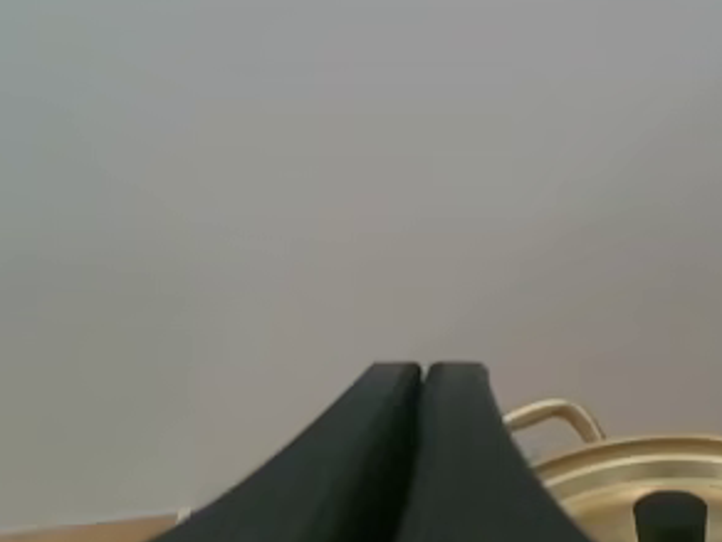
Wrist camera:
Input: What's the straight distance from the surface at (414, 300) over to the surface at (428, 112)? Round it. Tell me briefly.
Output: 10 centimetres or so.
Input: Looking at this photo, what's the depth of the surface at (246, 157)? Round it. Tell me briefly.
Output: Its depth is about 47 centimetres.
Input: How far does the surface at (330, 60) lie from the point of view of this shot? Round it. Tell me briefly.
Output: The depth is 45 centimetres.
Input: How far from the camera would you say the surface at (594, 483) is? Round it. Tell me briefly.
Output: 36 centimetres from the camera.
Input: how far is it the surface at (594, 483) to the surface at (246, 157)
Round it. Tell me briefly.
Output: Around 22 centimetres.
